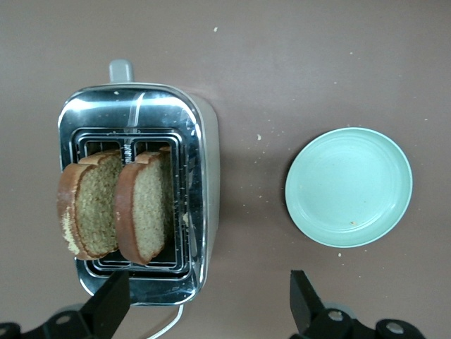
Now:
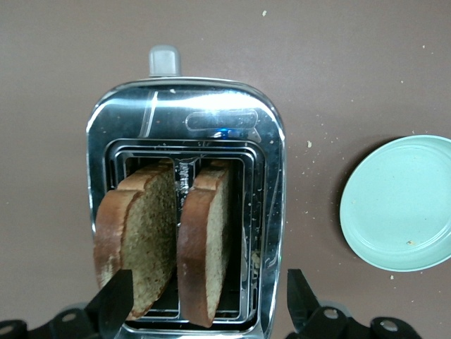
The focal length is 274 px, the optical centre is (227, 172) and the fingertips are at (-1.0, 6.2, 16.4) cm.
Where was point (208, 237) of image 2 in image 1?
[137, 195]
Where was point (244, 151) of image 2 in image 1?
[169, 136]
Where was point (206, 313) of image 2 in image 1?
[136, 250]
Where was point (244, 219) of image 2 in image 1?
[173, 187]
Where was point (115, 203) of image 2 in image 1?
[72, 170]
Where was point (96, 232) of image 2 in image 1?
[58, 191]
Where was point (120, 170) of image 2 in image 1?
[82, 151]
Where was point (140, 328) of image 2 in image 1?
[102, 274]
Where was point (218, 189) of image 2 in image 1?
[152, 164]
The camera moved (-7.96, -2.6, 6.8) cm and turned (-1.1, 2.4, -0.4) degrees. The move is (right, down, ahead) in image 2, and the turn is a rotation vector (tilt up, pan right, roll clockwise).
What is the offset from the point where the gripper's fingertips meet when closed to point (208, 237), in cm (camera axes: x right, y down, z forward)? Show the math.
In image 1: (137, 195)
Lens distortion: small
Without the rotation = (137, 195) rotated by (1.1, -2.4, 0.4) degrees = (124, 189)
Disparity in x = 124 − 208 = -84 px
Pixels from centre = 124 − 227 = -103 px
Depth = (focal length × move right − pixels from centre × move ahead) / disparity = (274 × (-7.96) − (-103) × 6.8) / (-84) = (-2181.04 − (-700.4)) / (-84) = -1480.64 / (-84) = 17.6 cm
Right of the camera = (x − centre x) × depth / focal length = (208 − 227) × 17.6 / 274 = -1.2 cm
Down from the camera = (y − centre y) × depth / focal length = (237 − 172) × 17.6 / 274 = 4.2 cm
Offset = (right, down, depth) − fingertips = (-1.2, 4.2, 17.6) − (-1.0, 6.2, 16.4) = (-0.2, -2.0, 1.2) cm
If I closed now, would that point be between the fingertips? no
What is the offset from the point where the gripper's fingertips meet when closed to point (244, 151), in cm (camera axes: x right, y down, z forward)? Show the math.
In image 1: (169, 136)
Lens distortion: small
Without the rotation = (169, 136) rotated by (1.1, -2.4, 0.4) degrees = (157, 130)
Disparity in x = 157 − 244 = -87 px
Pixels from centre = 157 − 227 = -70 px
Depth = (focal length × move right − pixels from centre × move ahead) / disparity = (274 × (-7.96) − (-70) × 6.8) / (-87) = (-2181.04 − (-476)) / (-87) = -1705.04 / (-87) = 19.6 cm
Right of the camera = (x − centre x) × depth / focal length = (244 − 227) × 19.6 / 274 = 1.2 cm
Down from the camera = (y − centre y) × depth / focal length = (151 − 172) × 19.6 / 274 = -1.5 cm
Offset = (right, down, depth) − fingertips = (1.2, -1.5, 19.6) − (-1.0, 6.2, 16.4) = (2.2, -7.7, 3.2) cm
If I closed now, would that point be between the fingertips? no
